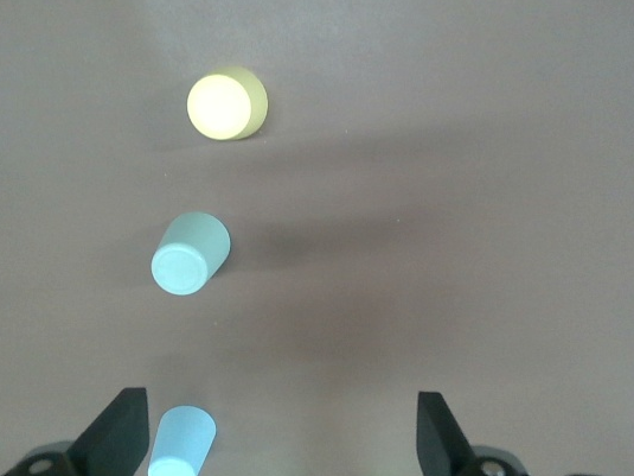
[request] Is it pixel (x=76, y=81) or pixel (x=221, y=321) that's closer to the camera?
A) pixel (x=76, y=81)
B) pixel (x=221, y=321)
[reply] A) pixel (x=76, y=81)
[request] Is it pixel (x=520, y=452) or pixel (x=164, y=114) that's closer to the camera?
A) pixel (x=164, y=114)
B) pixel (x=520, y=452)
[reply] A) pixel (x=164, y=114)
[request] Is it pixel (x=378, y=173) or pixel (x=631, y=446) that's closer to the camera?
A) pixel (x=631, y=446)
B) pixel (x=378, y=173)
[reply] B) pixel (x=378, y=173)
